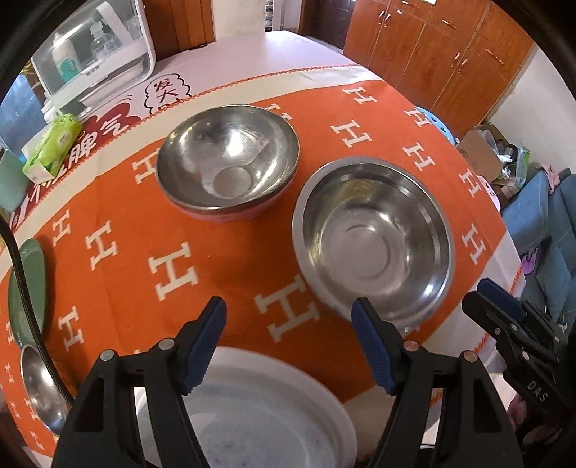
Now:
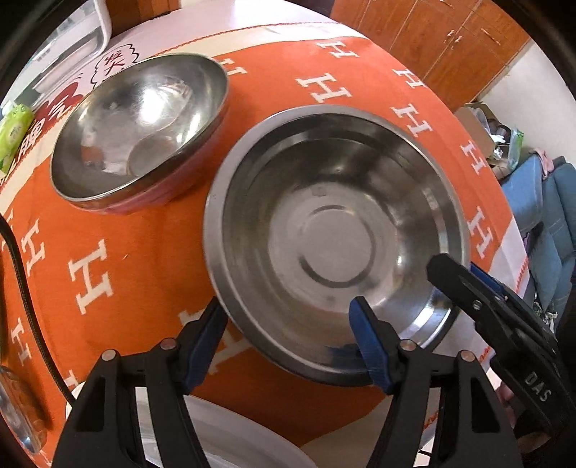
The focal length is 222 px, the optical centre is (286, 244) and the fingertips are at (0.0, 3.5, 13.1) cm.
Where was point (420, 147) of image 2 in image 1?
[422, 183]
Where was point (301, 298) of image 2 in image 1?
[341, 285]
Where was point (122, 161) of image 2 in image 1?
[211, 182]
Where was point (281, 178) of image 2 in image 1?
[327, 206]
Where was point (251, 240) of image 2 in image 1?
[311, 248]
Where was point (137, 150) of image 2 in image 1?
[221, 176]
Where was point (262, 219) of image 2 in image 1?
[316, 234]
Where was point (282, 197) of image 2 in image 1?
[327, 219]
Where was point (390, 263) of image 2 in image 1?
[401, 264]
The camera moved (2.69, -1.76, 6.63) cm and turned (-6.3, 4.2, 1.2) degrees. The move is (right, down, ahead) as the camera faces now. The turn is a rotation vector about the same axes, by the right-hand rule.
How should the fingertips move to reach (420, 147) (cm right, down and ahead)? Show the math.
In image 1: (422, 183)
Lens distortion: too large to triangulate
Depth ≈ 11.7 cm
Right of the camera ≈ 8.9 cm
Down from the camera ≈ -6.4 cm
From the fingertips = (right, down, depth) − fingertips = (8.9, -6.4, 11.7) − (0.0, 3.5, 13.1) = (8.9, -9.9, -1.4) cm
Between the fingers? no
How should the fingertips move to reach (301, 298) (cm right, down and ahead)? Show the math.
In image 1: (341, 285)
Lens distortion: small
With the camera's turn undone = (341, 285) rotated by (6.3, -4.2, -1.2) degrees = (324, 259)
Parallax in y = 259 − 298 = -39 px
Pixels from centre = 259 − 244 = 15 px
Depth = (focal length × move down − pixels from centre × move ahead) / parallax = (222 × (-1.76) − 15 × 6.63) / (-39) = (-390.72 − 99.45) / (-39) = -490.17 / (-39) = 12.6 cm
Right of the camera = (x − centre x) × depth / focal length = (301 − 286) × 12.6 / 222 = 0.9 cm
Down from the camera = (y − centre y) × depth / focal length = (298 − 244) × 12.6 / 222 = 3.1 cm
From the fingertips = (right, down, depth) − fingertips = (0.9, 3.1, 12.6) − (0.0, 3.5, 13.1) = (0.9, -0.4, -0.5) cm
Between the fingers? yes
